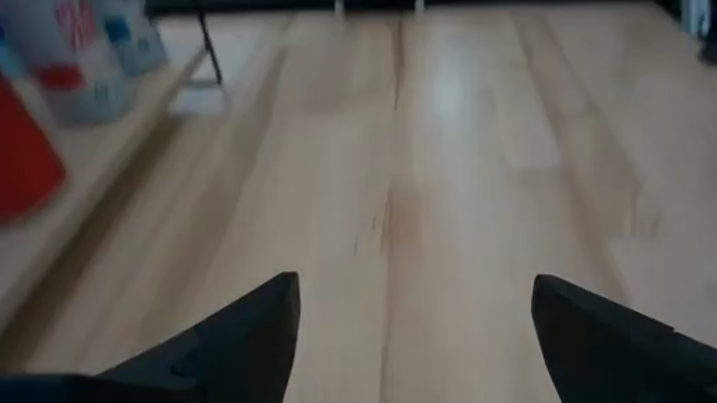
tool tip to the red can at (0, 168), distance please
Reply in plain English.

25.5 cm.

